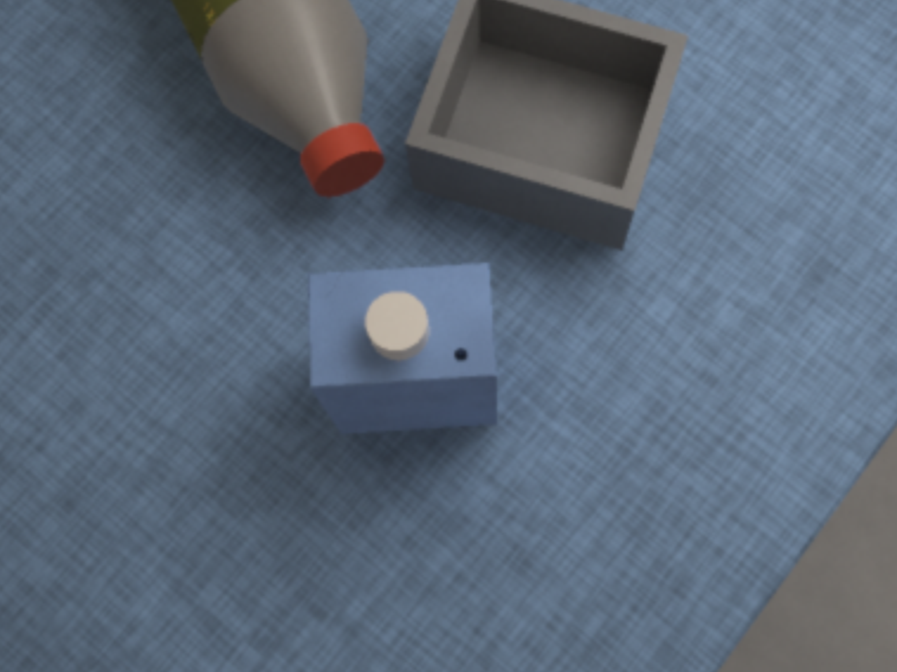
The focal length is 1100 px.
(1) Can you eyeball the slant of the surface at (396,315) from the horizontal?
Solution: 0 degrees.
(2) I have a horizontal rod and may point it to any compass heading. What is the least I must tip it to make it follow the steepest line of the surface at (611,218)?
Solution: 90 degrees.
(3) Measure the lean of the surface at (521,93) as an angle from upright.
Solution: 90 degrees.
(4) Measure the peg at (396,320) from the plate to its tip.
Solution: 0.5 inches.
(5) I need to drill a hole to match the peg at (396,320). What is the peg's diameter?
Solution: 0.8 inches.
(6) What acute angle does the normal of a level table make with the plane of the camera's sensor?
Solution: 73 degrees.
